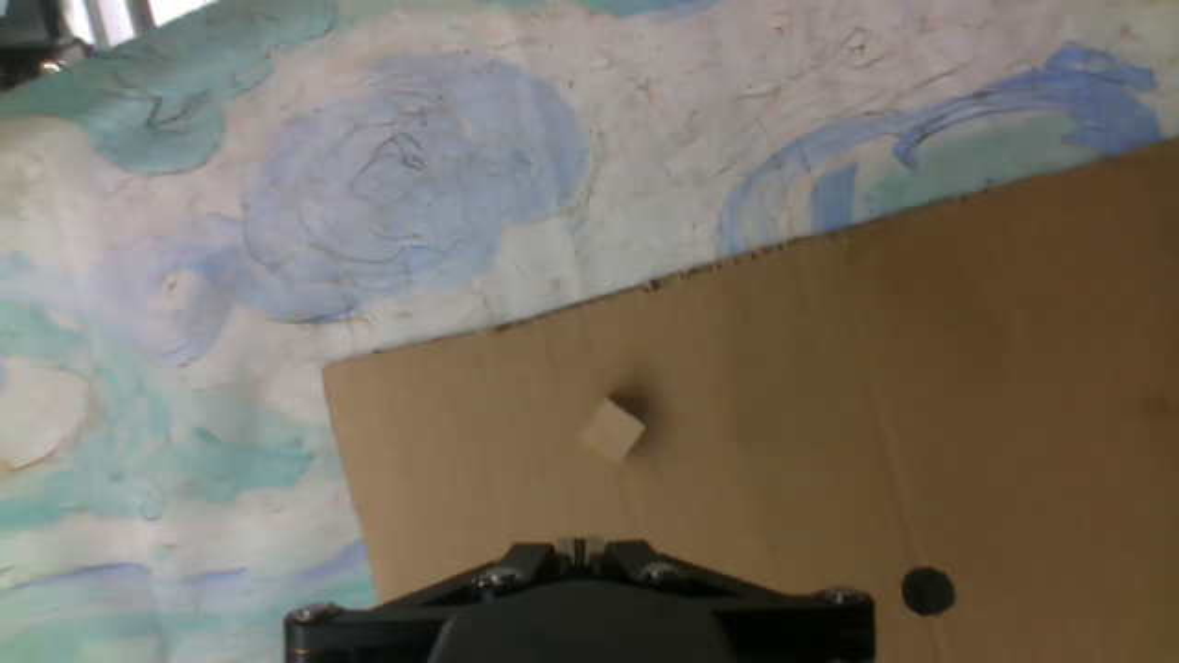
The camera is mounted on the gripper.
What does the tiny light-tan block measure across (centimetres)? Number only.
2.0

